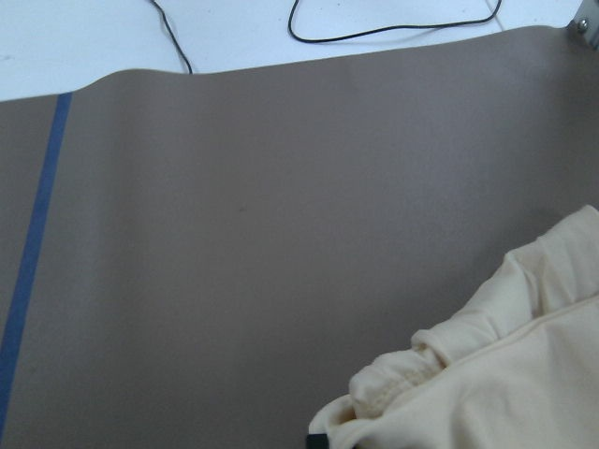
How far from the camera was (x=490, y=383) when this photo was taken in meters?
0.18

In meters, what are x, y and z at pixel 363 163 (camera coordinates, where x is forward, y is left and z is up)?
(0.266, -0.039, 0.039)

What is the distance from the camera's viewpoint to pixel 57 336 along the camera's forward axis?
0.719 ft

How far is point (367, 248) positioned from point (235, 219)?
76 millimetres

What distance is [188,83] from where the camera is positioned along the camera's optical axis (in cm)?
30.6

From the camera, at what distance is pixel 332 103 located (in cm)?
29.2

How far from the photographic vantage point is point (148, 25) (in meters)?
0.51

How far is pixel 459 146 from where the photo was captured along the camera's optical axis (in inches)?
10.58

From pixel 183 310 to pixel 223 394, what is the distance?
0.05 meters

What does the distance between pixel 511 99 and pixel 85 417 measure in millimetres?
305

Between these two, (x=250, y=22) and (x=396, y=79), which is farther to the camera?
(x=250, y=22)

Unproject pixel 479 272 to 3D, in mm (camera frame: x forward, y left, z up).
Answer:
(227, -94, -24)

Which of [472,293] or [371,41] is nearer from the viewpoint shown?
[472,293]

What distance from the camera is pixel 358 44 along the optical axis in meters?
0.48

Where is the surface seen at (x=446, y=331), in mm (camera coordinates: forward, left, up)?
(187, -63, -45)

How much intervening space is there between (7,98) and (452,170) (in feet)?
1.51

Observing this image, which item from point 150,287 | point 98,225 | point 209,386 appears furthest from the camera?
point 98,225

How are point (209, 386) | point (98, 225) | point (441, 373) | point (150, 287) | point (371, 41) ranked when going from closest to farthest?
1. point (441, 373)
2. point (209, 386)
3. point (150, 287)
4. point (98, 225)
5. point (371, 41)

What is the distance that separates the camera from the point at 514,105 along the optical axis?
28.3cm

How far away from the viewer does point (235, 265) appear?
9.25 inches

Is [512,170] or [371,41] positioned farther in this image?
[371,41]

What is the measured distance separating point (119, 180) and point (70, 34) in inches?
13.87

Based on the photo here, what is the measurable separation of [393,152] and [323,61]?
9.4 cm
